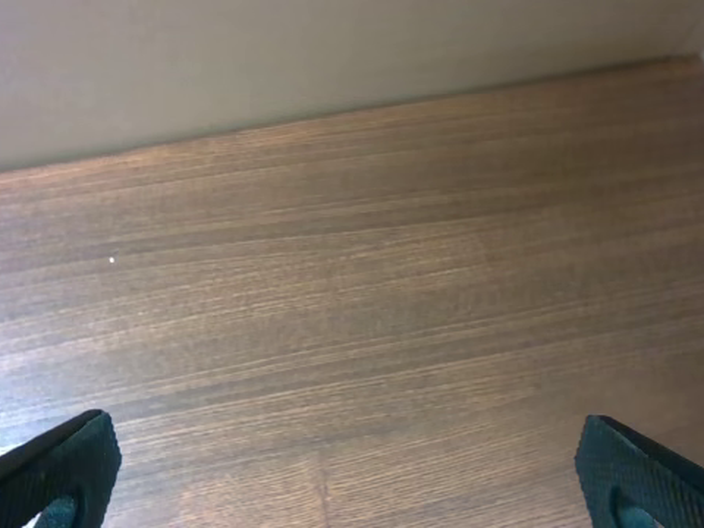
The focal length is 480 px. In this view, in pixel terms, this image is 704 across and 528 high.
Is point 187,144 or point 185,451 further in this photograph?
point 187,144

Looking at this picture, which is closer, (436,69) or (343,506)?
(343,506)

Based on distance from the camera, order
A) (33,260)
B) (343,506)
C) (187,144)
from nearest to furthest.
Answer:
(343,506)
(33,260)
(187,144)

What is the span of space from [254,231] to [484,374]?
0.708 feet

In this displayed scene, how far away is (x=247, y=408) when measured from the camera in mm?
338

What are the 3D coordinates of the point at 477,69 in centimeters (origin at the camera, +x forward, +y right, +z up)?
(45.4, 12.0, 18.6)

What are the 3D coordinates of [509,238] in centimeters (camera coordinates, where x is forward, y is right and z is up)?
(40.6, 13.4, 2.2)

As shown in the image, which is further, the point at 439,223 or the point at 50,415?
the point at 439,223

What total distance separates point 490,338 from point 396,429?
0.332 ft

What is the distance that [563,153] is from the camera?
0.45 meters

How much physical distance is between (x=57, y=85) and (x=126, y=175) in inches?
3.37

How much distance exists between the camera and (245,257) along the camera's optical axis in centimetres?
38.7

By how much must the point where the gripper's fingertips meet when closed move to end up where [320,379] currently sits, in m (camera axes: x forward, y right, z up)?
(0.255, -0.022, -0.050)

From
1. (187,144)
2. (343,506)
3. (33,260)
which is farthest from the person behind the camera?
(187,144)

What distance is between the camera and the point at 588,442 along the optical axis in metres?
0.09

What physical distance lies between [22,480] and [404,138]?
41.6 centimetres

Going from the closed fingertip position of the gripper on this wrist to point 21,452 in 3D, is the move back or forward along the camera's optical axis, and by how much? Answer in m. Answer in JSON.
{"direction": "back", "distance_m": 0.023}

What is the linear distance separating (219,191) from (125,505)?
0.25m

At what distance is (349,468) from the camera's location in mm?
325

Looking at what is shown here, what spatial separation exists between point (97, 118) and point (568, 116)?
1.412 feet

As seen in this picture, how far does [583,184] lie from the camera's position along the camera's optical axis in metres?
0.43

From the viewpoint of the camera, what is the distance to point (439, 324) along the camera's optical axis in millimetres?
371

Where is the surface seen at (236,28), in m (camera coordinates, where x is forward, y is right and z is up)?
(0.349, -0.085, 0.174)

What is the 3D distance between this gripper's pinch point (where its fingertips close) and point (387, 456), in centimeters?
25.6

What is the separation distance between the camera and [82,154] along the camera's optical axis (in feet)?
1.38

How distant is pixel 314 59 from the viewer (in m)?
0.39

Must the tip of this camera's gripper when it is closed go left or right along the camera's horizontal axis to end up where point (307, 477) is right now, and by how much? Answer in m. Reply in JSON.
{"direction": "left", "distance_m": 0.030}
